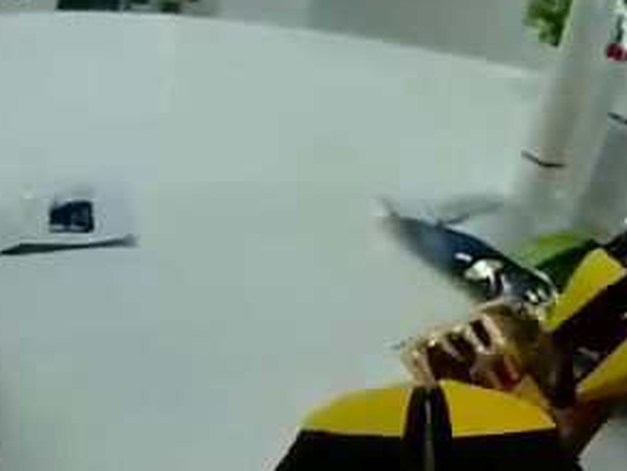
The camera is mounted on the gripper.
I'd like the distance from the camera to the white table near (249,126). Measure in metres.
About 0.348 m.
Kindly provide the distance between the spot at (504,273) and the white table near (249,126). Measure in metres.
About 0.224 m.
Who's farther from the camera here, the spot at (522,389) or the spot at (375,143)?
The spot at (375,143).
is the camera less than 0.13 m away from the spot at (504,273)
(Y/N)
N.
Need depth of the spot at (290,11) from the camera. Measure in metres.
About 2.795 m.
